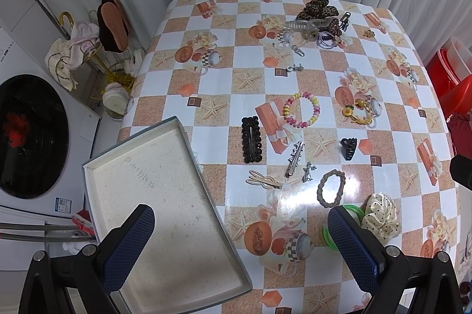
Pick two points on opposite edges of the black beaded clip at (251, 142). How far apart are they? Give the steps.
True size ~ 7.8 cm
Opposite edges: (249, 117), (253, 162)
Apparent size = sqrt((253 - 249)**2 + (162 - 117)**2) = 45 px
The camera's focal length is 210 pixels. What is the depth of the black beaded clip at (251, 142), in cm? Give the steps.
Distance from the camera = focal length * true size / apparent size = 210 * 7.8 / 45 = 36.4 cm
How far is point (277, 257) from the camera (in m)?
0.275
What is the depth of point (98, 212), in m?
0.293
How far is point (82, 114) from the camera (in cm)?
83.3
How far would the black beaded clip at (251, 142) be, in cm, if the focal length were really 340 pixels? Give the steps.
Distance from the camera = focal length * true size / apparent size = 340 * 7.8 / 45 = 58.9 cm
